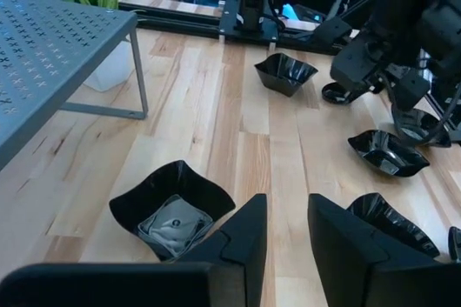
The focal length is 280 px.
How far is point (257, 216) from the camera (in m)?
0.084
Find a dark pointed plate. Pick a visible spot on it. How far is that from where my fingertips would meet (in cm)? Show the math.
Where the fingertips would meet: at (289, 208), depth ≈ 11.0 cm
Dark pointed plate: at (392, 157), depth ≈ 37.1 cm
Ahead = object depth - fingertip depth = 37.1 - 11.0 = 26.1 cm
Right of the fingertips ≈ 16.1 cm
Down from the fingertips ≈ -2.1 cm
Distance = sqrt(ahead^2 + right^2 + down^2) = sqrt(26.1^2 + 16.1^2 + (-2.1)^2) = 30.7 cm
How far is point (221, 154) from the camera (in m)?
0.357
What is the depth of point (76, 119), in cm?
36.2
